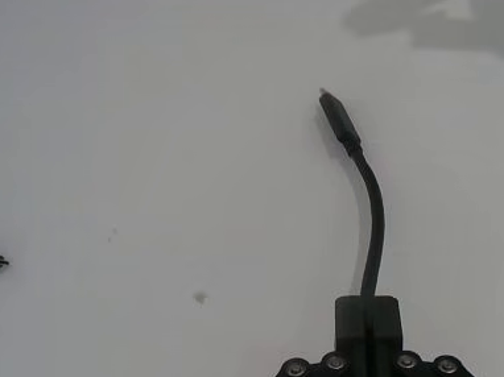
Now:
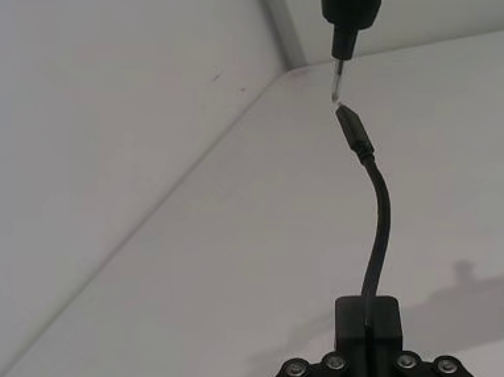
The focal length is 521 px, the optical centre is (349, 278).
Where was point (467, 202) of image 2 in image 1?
out of view
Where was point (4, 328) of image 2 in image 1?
out of view
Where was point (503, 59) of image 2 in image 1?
out of view
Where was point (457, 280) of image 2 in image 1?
[467, 1]
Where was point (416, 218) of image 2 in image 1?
out of view
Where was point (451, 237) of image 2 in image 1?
out of view
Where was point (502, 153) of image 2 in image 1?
out of view
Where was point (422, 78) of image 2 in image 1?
out of view
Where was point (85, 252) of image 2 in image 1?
out of view
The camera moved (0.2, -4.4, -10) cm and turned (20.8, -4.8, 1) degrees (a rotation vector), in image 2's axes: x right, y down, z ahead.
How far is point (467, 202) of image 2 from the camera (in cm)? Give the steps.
In image 1: out of view, so can't triangulate
Depth: about 47.4 cm
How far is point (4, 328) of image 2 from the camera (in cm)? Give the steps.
In image 1: out of view, so can't triangulate
Depth: about 50.6 cm
